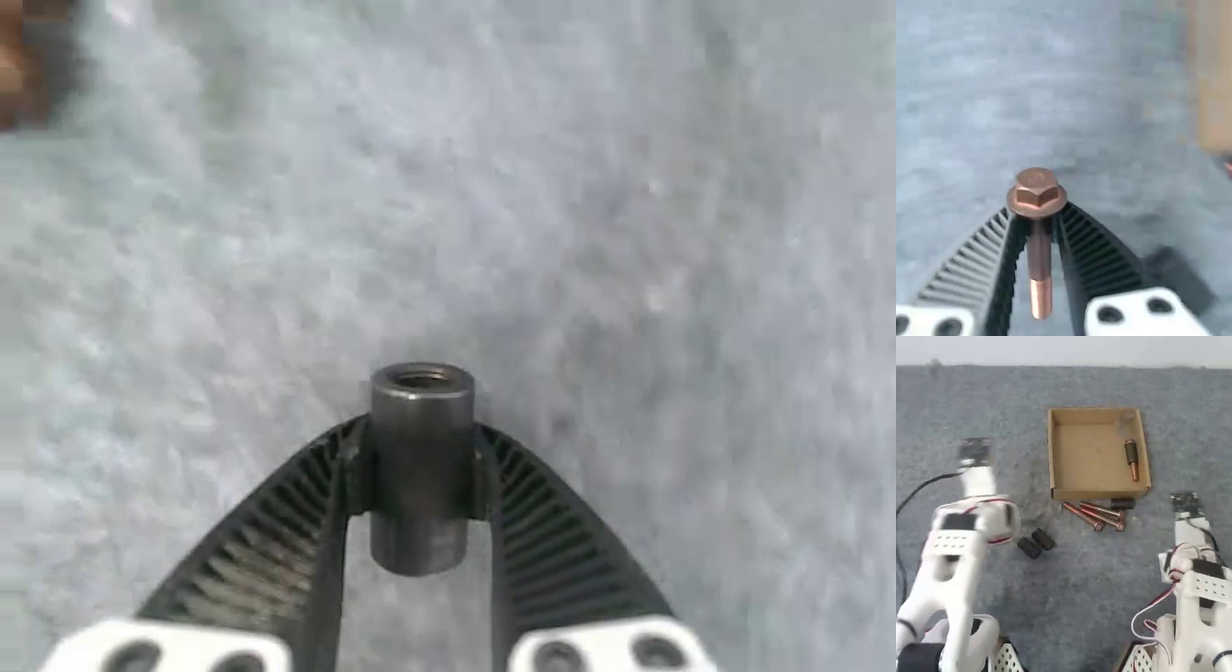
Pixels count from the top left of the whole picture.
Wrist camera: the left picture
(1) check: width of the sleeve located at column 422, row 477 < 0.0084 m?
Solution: No.
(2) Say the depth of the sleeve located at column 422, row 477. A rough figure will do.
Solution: 4 in, roughly.
